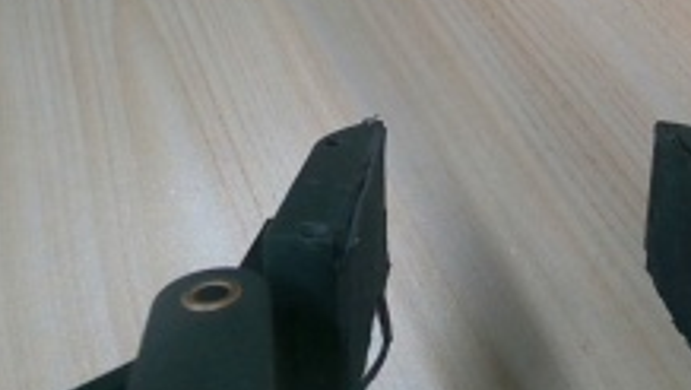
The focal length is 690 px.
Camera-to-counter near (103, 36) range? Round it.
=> 19 centimetres
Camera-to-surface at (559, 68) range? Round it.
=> 15 centimetres
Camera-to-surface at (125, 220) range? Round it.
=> 16 centimetres
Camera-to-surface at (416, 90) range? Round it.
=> 16 centimetres
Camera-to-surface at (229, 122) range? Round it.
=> 17 centimetres
